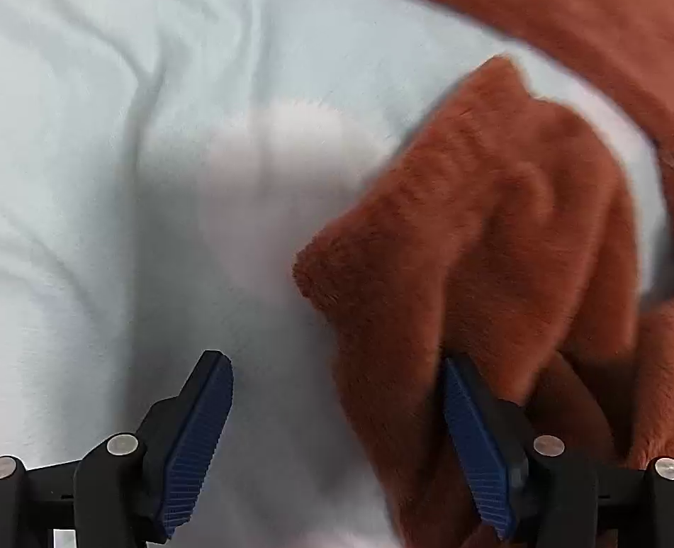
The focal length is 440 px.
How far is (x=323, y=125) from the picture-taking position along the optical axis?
13.4cm

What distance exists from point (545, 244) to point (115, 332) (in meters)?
0.13

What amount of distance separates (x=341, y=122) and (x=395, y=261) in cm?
5.2

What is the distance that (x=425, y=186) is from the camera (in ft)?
0.41

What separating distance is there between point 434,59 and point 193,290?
121 millimetres

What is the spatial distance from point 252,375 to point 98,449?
58mm

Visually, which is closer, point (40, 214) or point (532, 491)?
point (532, 491)

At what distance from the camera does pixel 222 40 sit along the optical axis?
0.13 m

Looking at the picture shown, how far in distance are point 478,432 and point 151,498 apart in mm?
69

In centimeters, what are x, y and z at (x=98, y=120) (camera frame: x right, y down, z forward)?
(-7.7, -4.7, 11.6)

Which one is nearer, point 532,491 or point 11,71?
point 532,491

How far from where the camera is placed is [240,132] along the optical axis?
127 millimetres

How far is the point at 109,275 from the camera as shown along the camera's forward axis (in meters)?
0.12

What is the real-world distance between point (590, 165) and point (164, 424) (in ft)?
0.49

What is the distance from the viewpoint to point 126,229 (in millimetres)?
117

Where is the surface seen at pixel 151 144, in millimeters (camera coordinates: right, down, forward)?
(-58, -39, 120)

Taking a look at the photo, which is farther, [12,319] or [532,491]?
[12,319]

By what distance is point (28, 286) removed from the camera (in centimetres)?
10.8

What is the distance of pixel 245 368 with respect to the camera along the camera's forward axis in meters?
0.13

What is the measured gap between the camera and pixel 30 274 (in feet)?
0.35

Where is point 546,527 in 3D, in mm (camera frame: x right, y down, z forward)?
(35, 44, 58)
